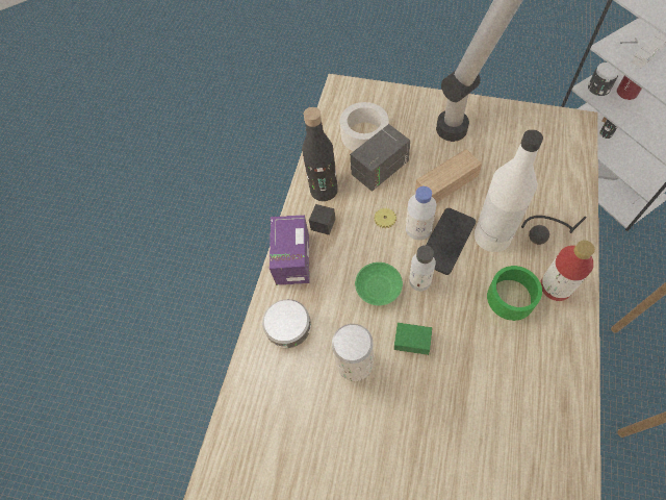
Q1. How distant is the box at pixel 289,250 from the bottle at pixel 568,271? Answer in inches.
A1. 19.5

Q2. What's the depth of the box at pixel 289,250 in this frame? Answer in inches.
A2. 37.2

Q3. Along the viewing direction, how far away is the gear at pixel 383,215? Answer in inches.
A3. 41.1

